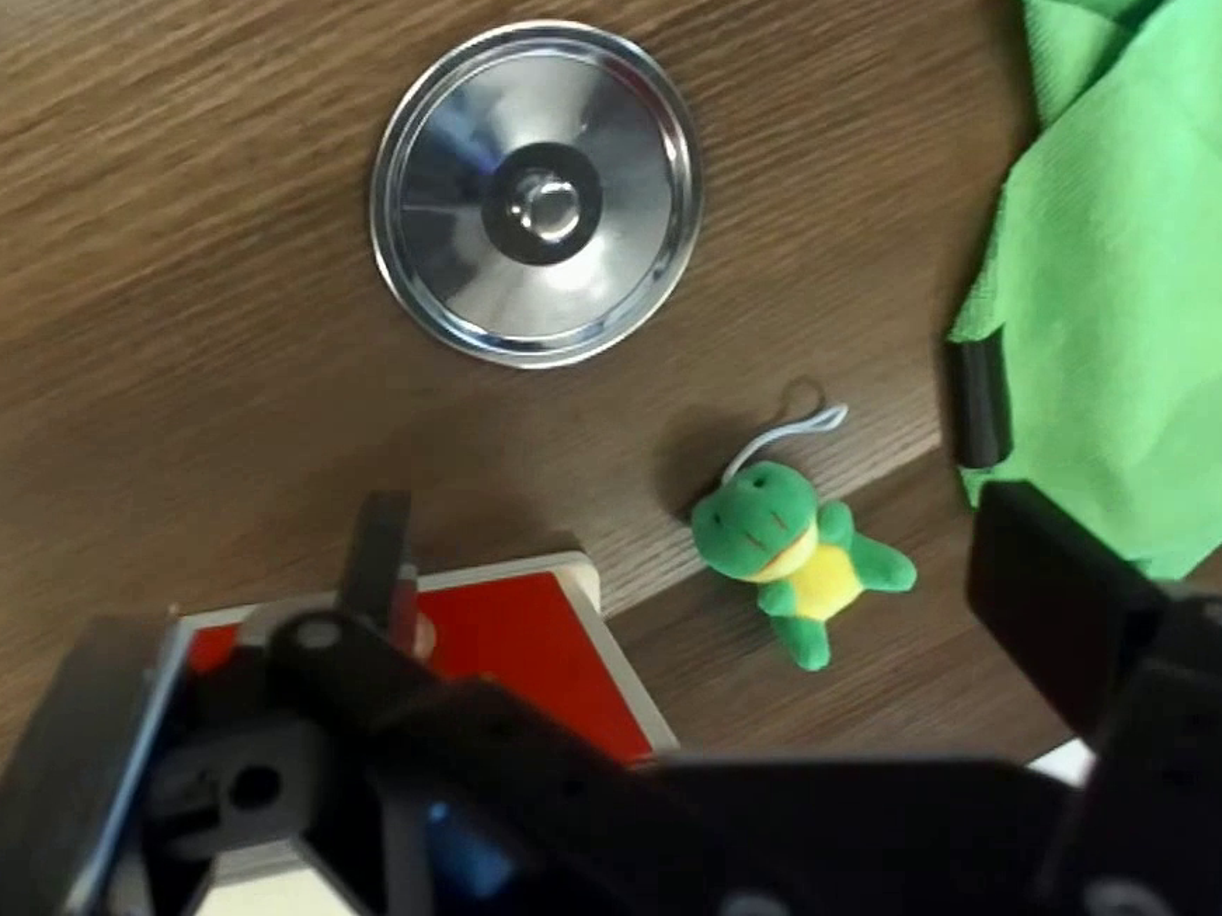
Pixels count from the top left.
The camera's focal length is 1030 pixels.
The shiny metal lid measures 94 mm across.
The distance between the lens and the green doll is 311 mm.
